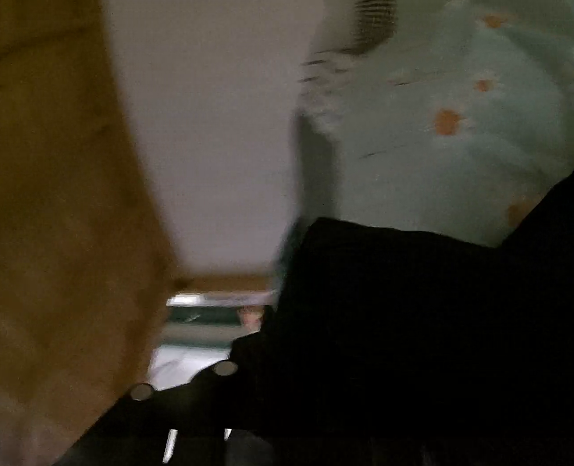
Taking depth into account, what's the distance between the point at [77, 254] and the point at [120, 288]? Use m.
Approximately 0.259 metres.
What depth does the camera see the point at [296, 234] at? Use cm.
Approximately 102.5 centimetres.
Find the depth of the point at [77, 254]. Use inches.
Approximately 25.3 inches.
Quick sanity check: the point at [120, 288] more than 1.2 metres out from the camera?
No.
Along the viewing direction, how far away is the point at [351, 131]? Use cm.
Approximately 48.1 centimetres.
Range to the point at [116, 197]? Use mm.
Approximately 844 millimetres.
